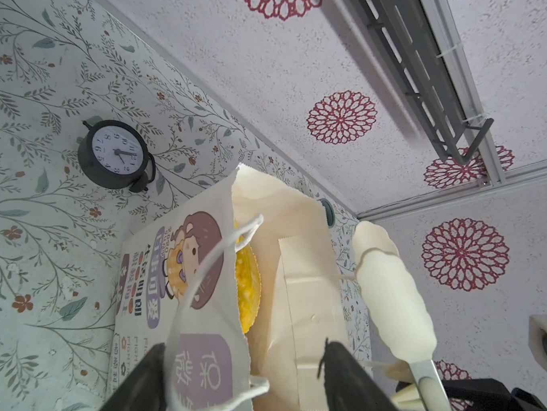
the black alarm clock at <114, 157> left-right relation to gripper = left
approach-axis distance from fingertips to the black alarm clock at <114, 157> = 309 millimetres
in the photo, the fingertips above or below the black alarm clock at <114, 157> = below
